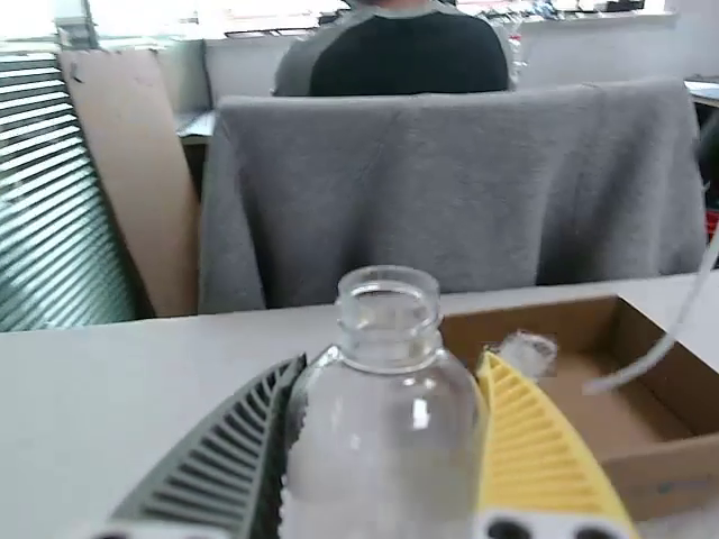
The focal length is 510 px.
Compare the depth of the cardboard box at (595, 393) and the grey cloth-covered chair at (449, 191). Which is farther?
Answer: My answer is the grey cloth-covered chair.
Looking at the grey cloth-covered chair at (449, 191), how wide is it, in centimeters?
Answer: It's about 18.6 centimeters across.
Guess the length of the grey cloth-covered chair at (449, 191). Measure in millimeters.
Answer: Probably 495 millimeters.
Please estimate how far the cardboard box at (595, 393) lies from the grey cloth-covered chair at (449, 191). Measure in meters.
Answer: approx 0.214 meters
